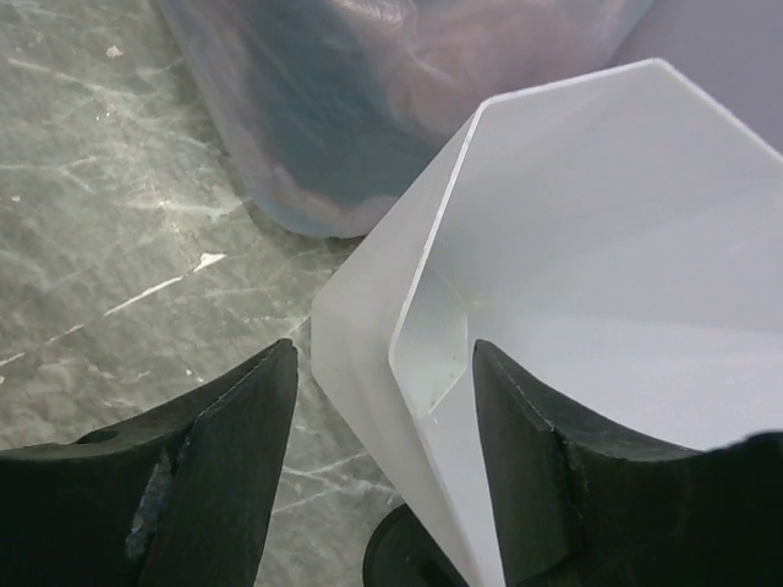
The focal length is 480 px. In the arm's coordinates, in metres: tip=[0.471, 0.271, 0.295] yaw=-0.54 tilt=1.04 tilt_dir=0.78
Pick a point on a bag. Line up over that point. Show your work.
Bag: pixel (335, 97)
Where the gripper would land: (383, 350)
Offset right in the image ≈ 0.008 m, ignoring height (the point only appears left of the landing spot because of the viewpoint)
Offset up in the image ≈ 0.137 m
Image right, in the arm's axes = (cos(yaw), sin(yaw)) = (cos(-0.54), sin(-0.54)) = (0.858, -0.514)
Image up, in the arm's axes = (-sin(yaw), cos(yaw)) = (0.514, 0.858)
Move = offset right · image right + offset up · image up = 0.008 · (0.858, -0.514) + 0.137 · (0.514, 0.858) = (0.077, 0.113) m
Goal = tip + move = (0.471, 0.271) + (0.077, 0.113) = (0.548, 0.384) m
Length of the move = √(0.077² + 0.113²) = 0.137 m
Lined up to begin with (within 0.02 m)? 0.137 ≥ 0.02, so no
